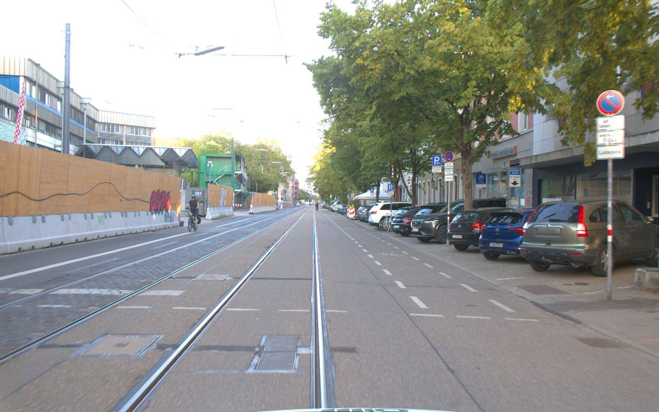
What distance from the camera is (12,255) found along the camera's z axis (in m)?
15.6

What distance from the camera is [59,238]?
61.5 feet

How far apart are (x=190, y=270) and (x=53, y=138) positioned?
6810 cm

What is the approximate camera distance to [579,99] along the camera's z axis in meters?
12.3

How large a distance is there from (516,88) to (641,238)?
5.09 m

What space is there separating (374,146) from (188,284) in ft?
83.1

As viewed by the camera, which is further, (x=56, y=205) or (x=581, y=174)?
(x=581, y=174)

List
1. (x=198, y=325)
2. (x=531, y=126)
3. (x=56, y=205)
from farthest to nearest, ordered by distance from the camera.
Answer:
(x=531, y=126), (x=56, y=205), (x=198, y=325)

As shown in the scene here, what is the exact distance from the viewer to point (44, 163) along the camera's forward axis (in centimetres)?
1770

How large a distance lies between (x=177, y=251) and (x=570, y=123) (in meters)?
11.6

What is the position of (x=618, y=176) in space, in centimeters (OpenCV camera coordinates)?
(1182, -105, 2311)

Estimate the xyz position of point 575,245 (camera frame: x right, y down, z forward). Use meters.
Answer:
(5.28, 0.90, 12.15)

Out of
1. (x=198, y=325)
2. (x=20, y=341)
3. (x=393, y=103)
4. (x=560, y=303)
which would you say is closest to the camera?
(x=20, y=341)

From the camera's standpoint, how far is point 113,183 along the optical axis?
23839 millimetres

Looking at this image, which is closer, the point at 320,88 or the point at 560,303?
the point at 560,303

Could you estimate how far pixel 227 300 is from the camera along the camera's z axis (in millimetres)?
8800

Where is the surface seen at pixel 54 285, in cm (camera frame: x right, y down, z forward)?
(-513, 144, 1013)

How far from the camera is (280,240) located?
22837 millimetres

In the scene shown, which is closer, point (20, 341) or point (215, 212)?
point (20, 341)

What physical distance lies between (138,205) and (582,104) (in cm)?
2169

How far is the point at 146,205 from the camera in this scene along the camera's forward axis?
95.1 feet

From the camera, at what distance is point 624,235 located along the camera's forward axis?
1292cm

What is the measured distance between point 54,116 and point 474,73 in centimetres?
6694
